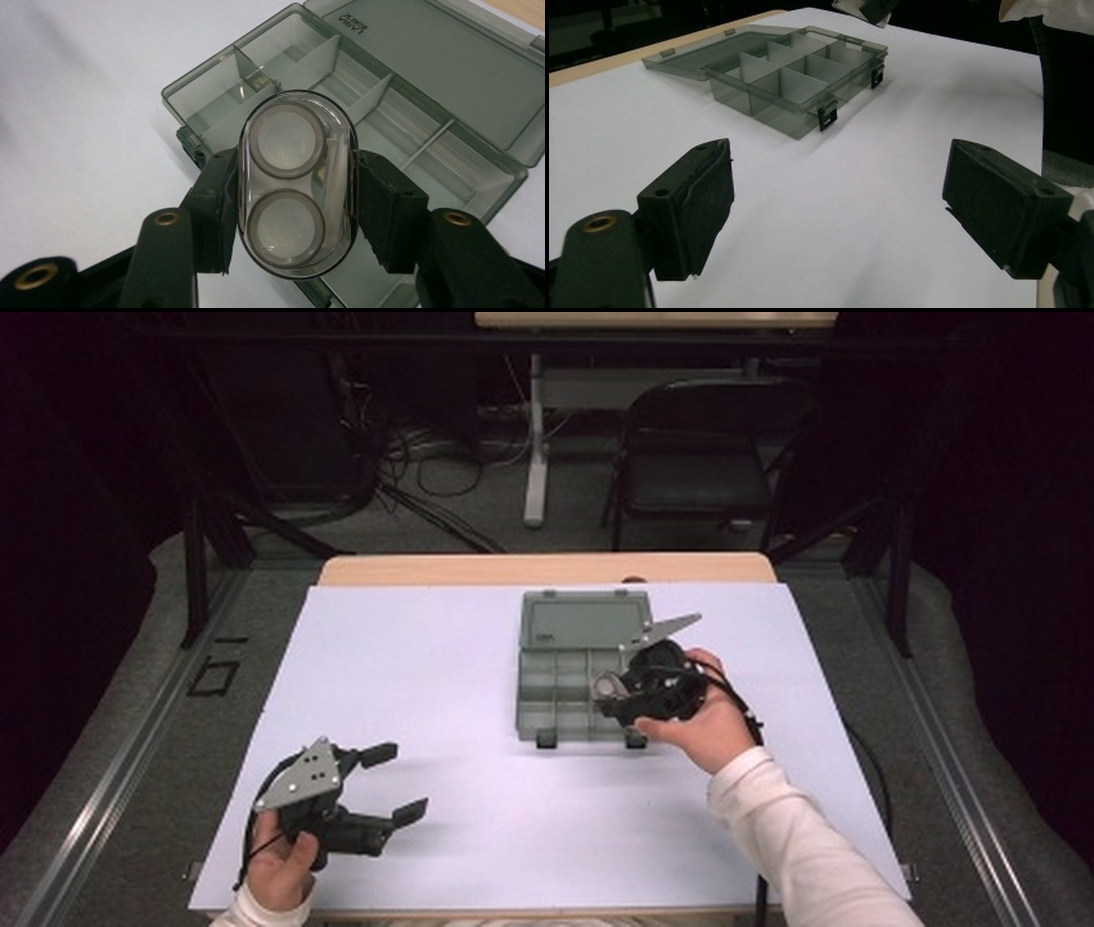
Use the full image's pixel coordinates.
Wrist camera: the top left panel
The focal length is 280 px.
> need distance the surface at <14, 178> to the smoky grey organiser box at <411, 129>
roughly 30.8 centimeters
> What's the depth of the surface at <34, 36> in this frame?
roughly 27.5 centimeters
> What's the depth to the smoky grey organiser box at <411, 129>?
roughly 21.3 centimeters
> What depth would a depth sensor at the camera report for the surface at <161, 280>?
roughly 4.8 centimeters
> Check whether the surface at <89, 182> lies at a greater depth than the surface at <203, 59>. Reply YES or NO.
NO
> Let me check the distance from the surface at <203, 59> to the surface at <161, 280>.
roughly 23.7 centimeters
